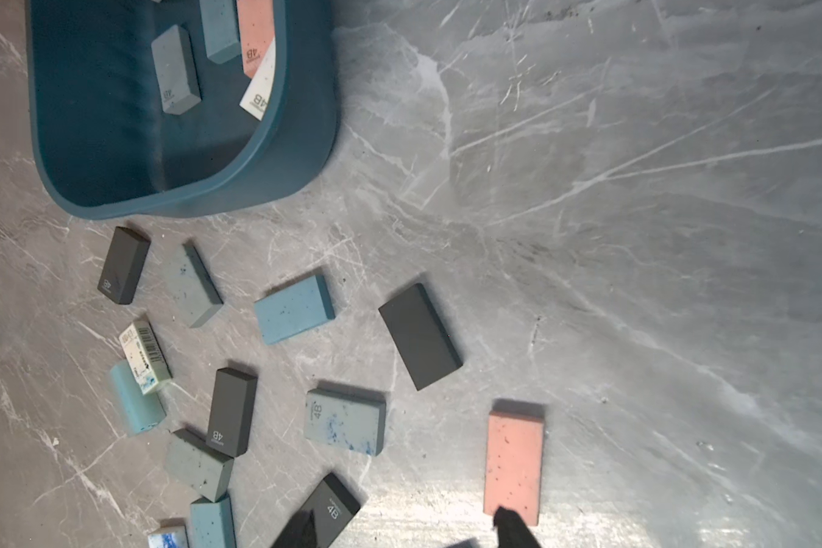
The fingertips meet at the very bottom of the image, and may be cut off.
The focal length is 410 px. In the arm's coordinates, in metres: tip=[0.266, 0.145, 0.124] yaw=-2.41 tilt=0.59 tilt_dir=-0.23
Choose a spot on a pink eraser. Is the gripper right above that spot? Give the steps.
Pink eraser: at (513, 432)
Spot straight below the gripper: (488, 420)
Offset right in the image: about 0.012 m
Offset up in the image: about -0.004 m
Image right, in the arm's axes = (cos(yaw), sin(yaw)) = (cos(-2.41), sin(-2.41)) = (-0.744, -0.668)
Image up, in the arm's axes = (-sin(yaw), cos(yaw)) = (0.668, -0.744)
Move = offset right * image right + offset up * image up = 0.012 * (-0.744, -0.668) + (-0.004) * (0.668, -0.744) = (-0.012, -0.005) m
Goal = tip + move = (0.266, 0.145) + (-0.012, -0.005) = (0.254, 0.140) m
Length of the move = sqrt((-0.012)^2 + (-0.005)^2) = 0.013 m
Lined up (within 0.02 m)? 0.013 < 0.02, so yes
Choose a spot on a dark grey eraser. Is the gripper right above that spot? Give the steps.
Dark grey eraser: at (233, 396)
Spot straight below the gripper: (488, 420)
Offset right in the image: about -0.150 m
Offset up in the image: about -0.001 m
Image right, in the arm's axes = (cos(yaw), sin(yaw)) = (cos(-2.41), sin(-2.41)) = (-0.744, -0.668)
Image up, in the arm's axes = (-sin(yaw), cos(yaw)) = (0.668, -0.744)
Move = offset right * image right + offset up * image up = -0.150 * (-0.744, -0.668) + (-0.001) * (0.668, -0.744) = (0.111, 0.101) m
Goal = tip + move = (0.266, 0.145) + (0.111, 0.101) = (0.377, 0.246) m
Length of the move = sqrt(0.111^2 + 0.101^2) = 0.150 m
Lined up (within 0.02 m)? 0.150 >= 0.02, so no
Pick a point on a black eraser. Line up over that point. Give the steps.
Black eraser: at (128, 244)
Spot straight below the gripper: (488, 420)
Offset right in the image: about -0.240 m
Offset up in the image: about 0.088 m
Image right, in the arm's axes = (cos(yaw), sin(yaw)) = (cos(-2.41), sin(-2.41)) = (-0.744, -0.668)
Image up, in the arm's axes = (-sin(yaw), cos(yaw)) = (0.668, -0.744)
Move = offset right * image right + offset up * image up = -0.240 * (-0.744, -0.668) + 0.088 * (0.668, -0.744) = (0.237, 0.095) m
Goal = tip + move = (0.266, 0.145) + (0.237, 0.095) = (0.503, 0.240) m
Length of the move = sqrt(0.237^2 + 0.095^2) = 0.255 m
Already lined up (within 0.02 m)? 0.255 >= 0.02, so no
